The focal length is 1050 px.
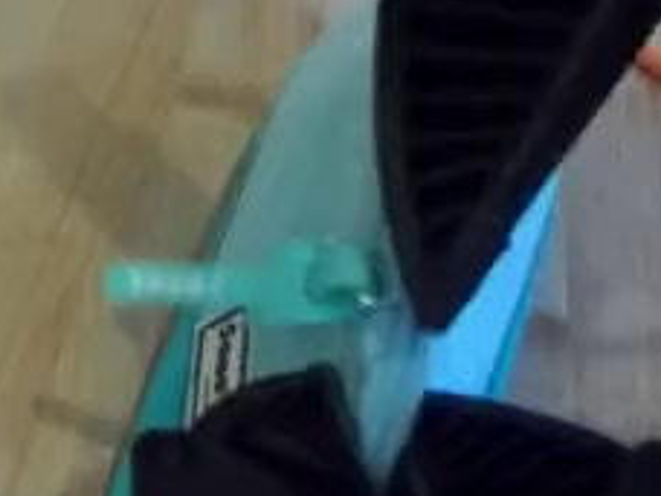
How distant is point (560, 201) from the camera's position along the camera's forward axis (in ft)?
1.26

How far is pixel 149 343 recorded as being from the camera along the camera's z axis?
28.3cm

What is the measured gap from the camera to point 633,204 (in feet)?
1.30

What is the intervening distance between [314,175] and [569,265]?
0.17m

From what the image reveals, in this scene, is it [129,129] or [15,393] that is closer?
[15,393]

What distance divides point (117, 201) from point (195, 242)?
2.6 cm

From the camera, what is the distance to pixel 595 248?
0.37 metres

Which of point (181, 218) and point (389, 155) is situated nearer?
point (389, 155)

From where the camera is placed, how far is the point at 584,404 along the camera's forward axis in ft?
1.07

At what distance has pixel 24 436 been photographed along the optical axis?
0.823 feet

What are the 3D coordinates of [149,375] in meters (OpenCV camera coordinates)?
(-0.048, 0.034, 0.276)

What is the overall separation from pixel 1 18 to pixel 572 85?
22.3cm

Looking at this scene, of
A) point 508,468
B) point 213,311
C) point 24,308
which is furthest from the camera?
point 24,308

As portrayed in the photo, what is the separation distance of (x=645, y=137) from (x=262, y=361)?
0.26m

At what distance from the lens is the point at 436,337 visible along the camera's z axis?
0.658 ft

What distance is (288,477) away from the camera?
15.8cm

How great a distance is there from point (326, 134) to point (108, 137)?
0.12 metres

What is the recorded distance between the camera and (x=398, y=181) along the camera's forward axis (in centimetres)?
18.4

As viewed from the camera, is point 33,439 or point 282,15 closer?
point 33,439

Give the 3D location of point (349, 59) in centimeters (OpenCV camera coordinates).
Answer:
(0.3, -3.9, 22.9)

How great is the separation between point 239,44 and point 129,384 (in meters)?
0.15

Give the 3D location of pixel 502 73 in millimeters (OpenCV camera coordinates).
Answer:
(27, -28, 184)

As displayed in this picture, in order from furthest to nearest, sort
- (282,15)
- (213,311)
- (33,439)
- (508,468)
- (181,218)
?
(282,15)
(181,218)
(33,439)
(213,311)
(508,468)
